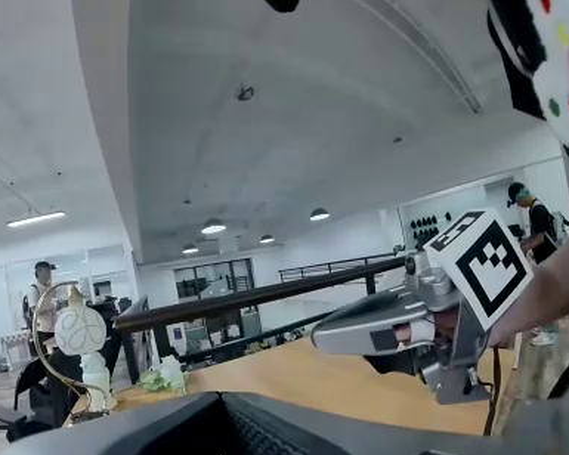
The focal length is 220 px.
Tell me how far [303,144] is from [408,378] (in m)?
4.225

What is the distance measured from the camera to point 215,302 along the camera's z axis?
0.902m

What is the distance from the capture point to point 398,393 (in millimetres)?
443

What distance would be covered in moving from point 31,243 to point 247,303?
543.1 centimetres

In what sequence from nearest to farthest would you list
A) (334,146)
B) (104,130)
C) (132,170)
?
(104,130)
(132,170)
(334,146)

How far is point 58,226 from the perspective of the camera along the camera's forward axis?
333.7cm

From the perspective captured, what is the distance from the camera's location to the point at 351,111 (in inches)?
147.43

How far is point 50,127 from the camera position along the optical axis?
207.3 cm

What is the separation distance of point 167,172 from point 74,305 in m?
3.915

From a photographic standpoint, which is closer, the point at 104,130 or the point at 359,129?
the point at 104,130

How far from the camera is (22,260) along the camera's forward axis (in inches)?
102.26

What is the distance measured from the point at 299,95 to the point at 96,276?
5.265 meters

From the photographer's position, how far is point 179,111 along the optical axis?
2.723 meters

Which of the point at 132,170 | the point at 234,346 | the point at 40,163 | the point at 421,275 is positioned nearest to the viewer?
the point at 421,275

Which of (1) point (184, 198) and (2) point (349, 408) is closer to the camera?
(2) point (349, 408)

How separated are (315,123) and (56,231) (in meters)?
5.629

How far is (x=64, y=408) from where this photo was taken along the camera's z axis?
1.201 ft

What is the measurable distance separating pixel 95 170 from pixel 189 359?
4532mm

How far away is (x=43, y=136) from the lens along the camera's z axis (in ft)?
6.886

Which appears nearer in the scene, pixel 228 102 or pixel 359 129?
pixel 228 102

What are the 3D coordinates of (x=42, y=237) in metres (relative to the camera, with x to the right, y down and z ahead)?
(-5.084, -0.142, 3.043)

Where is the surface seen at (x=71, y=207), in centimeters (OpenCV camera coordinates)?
(-453.0, -73.5, 355.0)

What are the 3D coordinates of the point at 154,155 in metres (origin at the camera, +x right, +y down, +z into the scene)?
(-2.021, -1.272, 3.246)
